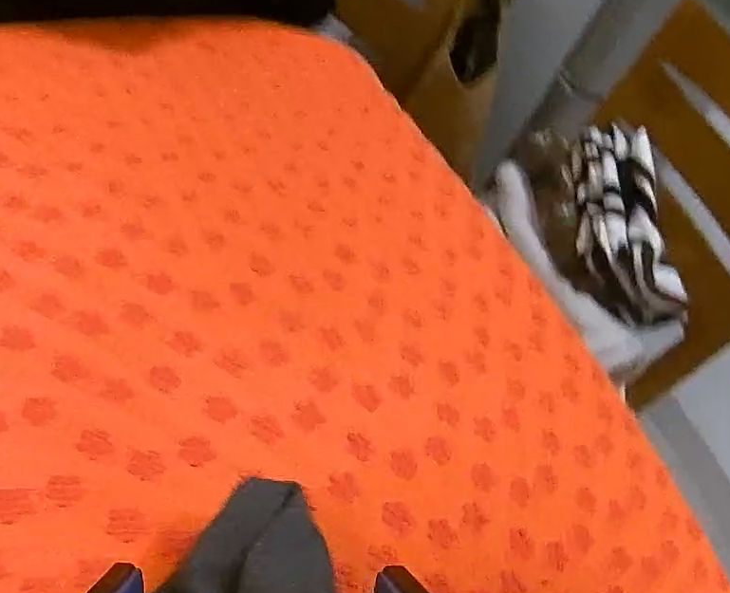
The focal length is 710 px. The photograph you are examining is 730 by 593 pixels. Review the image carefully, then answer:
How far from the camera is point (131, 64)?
0.371 metres

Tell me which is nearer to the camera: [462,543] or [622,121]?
[462,543]

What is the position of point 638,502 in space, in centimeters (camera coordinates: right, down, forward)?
(12.8, 8.9, 30.1)

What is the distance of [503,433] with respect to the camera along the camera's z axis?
11.55 inches

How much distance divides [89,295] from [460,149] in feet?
2.494

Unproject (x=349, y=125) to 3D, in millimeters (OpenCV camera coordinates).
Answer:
(-7, -101, 414)

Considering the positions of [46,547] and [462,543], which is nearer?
[46,547]

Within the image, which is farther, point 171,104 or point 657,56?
point 657,56

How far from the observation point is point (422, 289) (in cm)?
33.5

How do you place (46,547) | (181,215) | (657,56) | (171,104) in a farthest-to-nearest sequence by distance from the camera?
(657,56) > (171,104) > (181,215) > (46,547)

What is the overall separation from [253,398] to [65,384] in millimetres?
67

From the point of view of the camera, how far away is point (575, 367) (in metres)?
0.347

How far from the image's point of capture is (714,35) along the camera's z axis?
881 millimetres

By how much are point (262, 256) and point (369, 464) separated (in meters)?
0.104

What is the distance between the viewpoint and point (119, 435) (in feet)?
0.710

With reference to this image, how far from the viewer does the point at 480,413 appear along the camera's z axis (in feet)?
0.969

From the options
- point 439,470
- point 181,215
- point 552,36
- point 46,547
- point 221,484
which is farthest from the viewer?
point 552,36

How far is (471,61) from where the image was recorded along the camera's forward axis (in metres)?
0.898

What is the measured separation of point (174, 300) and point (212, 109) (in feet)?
0.481

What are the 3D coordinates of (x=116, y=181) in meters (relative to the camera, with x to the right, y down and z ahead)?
(-0.108, -0.053, 0.299)

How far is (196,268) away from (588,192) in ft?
2.110

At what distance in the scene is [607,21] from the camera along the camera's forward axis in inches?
42.77

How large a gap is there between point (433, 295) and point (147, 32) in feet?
0.776
